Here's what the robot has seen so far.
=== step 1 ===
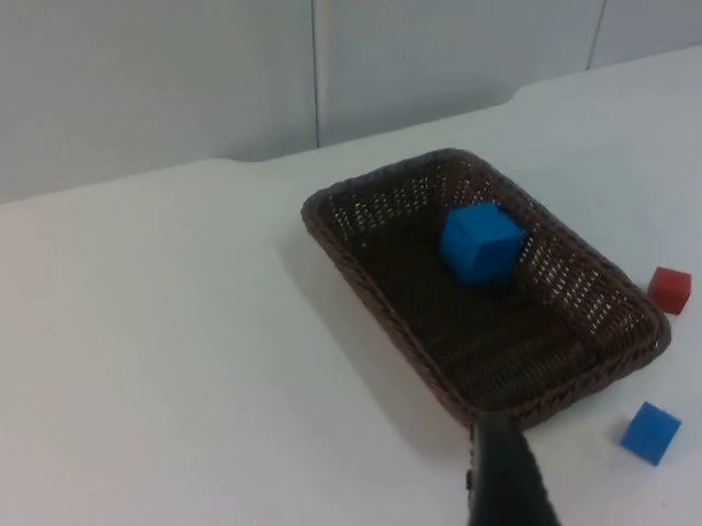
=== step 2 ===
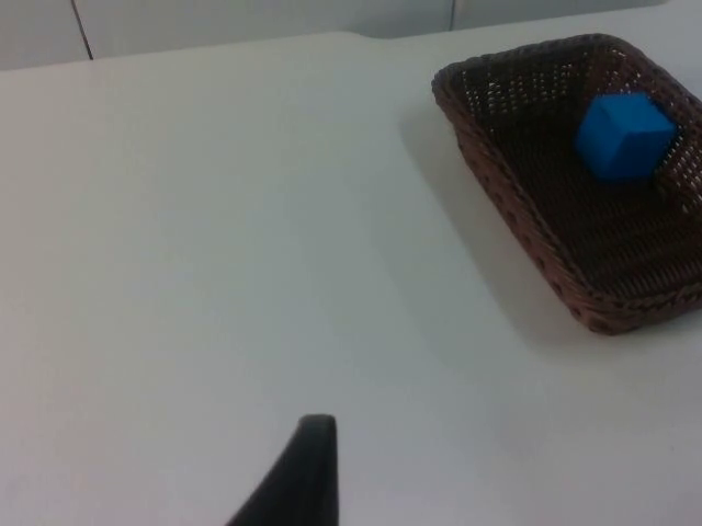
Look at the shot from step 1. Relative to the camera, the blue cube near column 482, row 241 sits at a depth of 575 mm.
